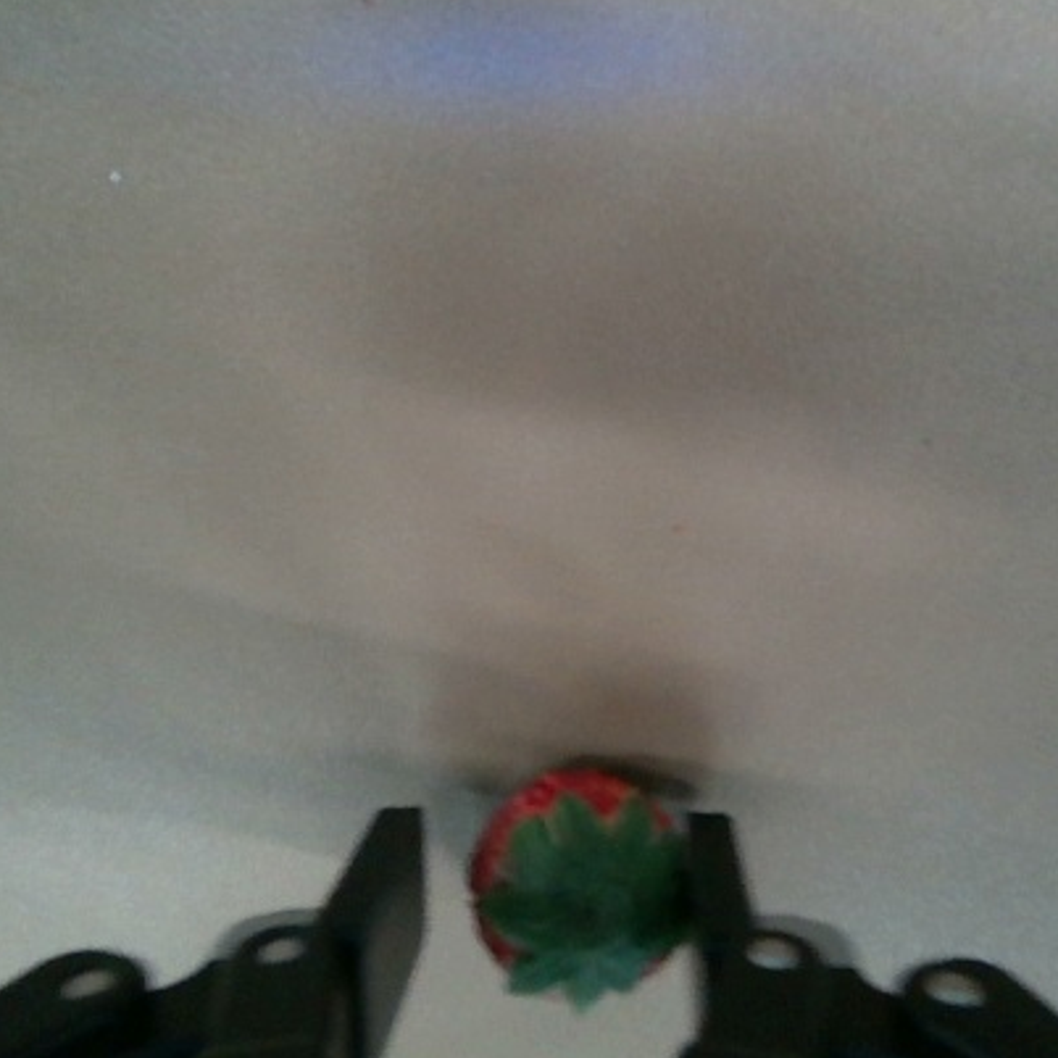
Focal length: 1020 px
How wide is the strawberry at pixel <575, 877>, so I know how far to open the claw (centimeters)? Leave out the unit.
3.1
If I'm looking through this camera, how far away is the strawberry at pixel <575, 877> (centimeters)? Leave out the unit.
13.5
